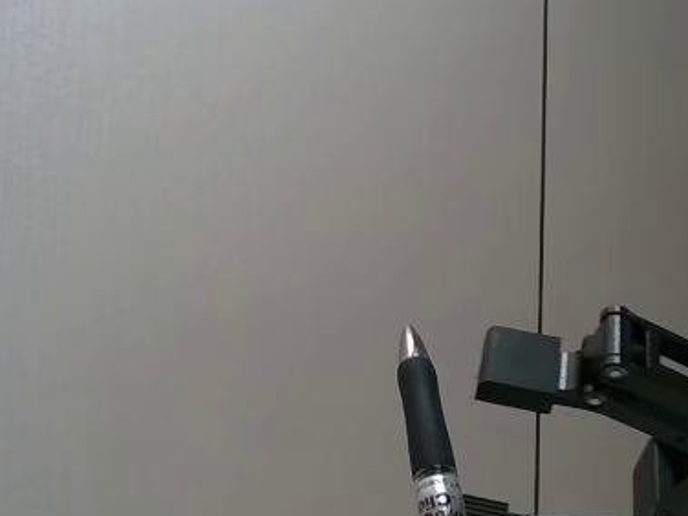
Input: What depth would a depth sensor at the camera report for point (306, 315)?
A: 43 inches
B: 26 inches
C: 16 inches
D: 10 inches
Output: C
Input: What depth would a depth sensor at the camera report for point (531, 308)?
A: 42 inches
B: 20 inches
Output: B
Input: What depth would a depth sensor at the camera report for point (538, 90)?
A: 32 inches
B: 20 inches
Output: B
